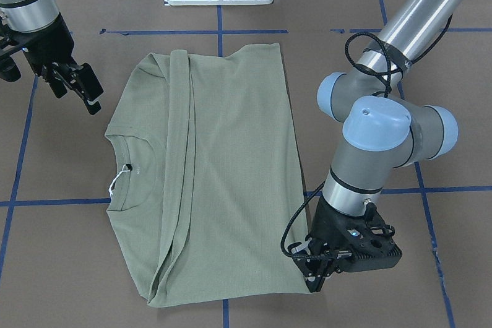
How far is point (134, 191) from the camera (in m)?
0.824
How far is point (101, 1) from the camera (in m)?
1.019
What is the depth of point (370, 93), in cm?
65.5
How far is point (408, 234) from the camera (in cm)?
81.7
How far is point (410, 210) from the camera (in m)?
0.842
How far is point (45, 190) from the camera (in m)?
0.820
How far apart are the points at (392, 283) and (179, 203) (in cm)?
42.0
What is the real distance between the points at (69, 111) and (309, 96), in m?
0.509
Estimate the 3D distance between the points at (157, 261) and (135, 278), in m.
0.047
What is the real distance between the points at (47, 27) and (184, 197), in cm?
37.6
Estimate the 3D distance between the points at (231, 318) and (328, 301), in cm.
17.4
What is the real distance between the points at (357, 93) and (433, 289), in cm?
39.8
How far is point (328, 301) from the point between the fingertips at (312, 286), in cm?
8.0
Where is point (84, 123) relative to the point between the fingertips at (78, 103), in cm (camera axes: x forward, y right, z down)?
11.6, -3.5, 3.1
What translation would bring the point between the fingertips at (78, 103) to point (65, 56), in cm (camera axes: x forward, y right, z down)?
-10.5, 2.1, -6.5
